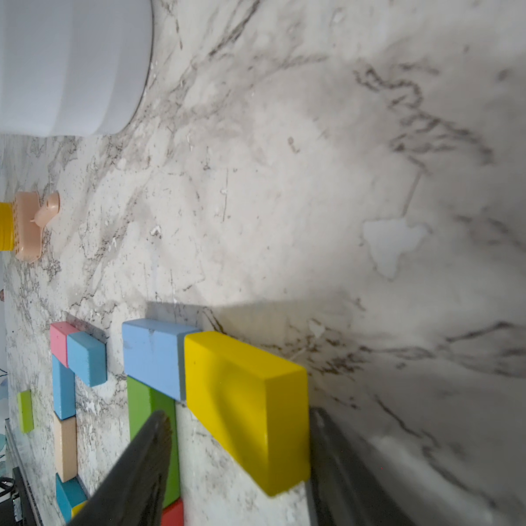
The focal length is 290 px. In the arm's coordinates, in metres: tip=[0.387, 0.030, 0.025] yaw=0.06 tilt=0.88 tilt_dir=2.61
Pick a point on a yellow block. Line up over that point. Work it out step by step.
Yellow block: at (244, 400)
Going straight down, the gripper lands at: (231, 429)
Gap right in the image: about 0.007 m
Gap up in the image: about 0.012 m
Image right, in the arm's axes = (cos(yaw), sin(yaw)) = (cos(0.06), sin(0.06)) = (0.998, 0.060)
Image up, in the arm's axes = (-sin(yaw), cos(yaw)) = (-0.060, 0.998)
Move = gap right * image right + gap up * image up = 0.007 * (0.998, 0.060) + 0.012 * (-0.060, 0.998) = (0.006, 0.012) m
New position = tip + move = (0.387, 0.030) + (0.006, 0.012) = (0.393, 0.042) m
Distance to move = sqrt(0.006^2 + 0.012^2) = 0.013 m
Already lined up (within 0.02 m)? 0.013 < 0.02, so yes
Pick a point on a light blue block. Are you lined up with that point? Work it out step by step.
Light blue block: at (153, 354)
Going straight down, the gripper lands at: (231, 429)
Gap right in the image: about -0.065 m
Gap up in the image: about 0.006 m
Image right, in the arm's axes = (cos(yaw), sin(yaw)) = (cos(0.06), sin(0.06)) = (0.998, 0.060)
Image up, in the arm's axes = (-sin(yaw), cos(yaw)) = (-0.060, 0.998)
Move = gap right * image right + gap up * image up = -0.065 * (0.998, 0.060) + 0.006 * (-0.060, 0.998) = (-0.065, 0.002) m
New position = tip + move = (0.387, 0.030) + (-0.065, 0.002) = (0.322, 0.032) m
Distance to move = sqrt((-0.065)^2 + 0.002^2) = 0.065 m
Lined up (within 0.02 m)? 0.065 >= 0.02, so no
